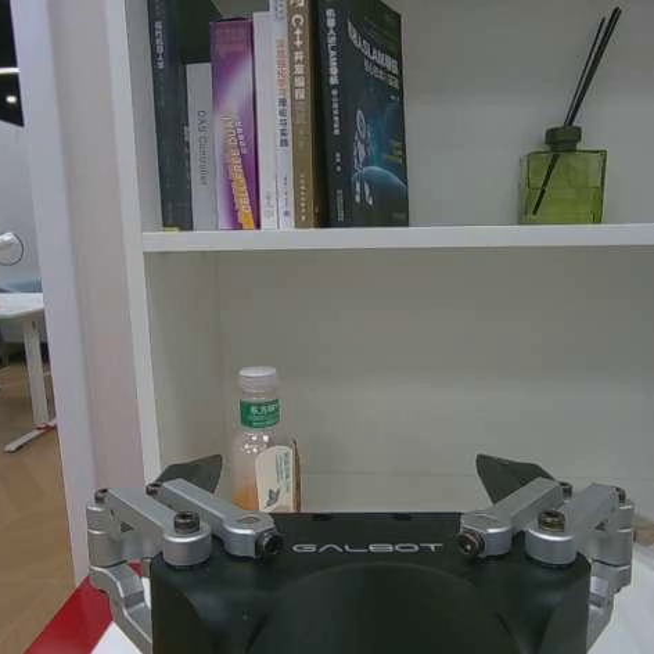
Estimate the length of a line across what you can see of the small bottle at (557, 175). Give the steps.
Actual span ≈ 9.5 cm
Opposite edges: (521, 175), (604, 175)
Span in the image = 604 − 521 = 83 px
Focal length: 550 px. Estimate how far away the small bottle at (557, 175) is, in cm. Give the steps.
Depth = focal length × actual span / span in the image = 550 × 9.5 / 83 = 63.0 cm
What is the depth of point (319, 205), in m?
0.54
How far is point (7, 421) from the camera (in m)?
3.38
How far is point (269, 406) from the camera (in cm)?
51.2
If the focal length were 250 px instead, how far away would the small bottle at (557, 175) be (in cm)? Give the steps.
Depth = focal length × actual span / span in the image = 250 × 9.5 / 83 = 28.6 cm
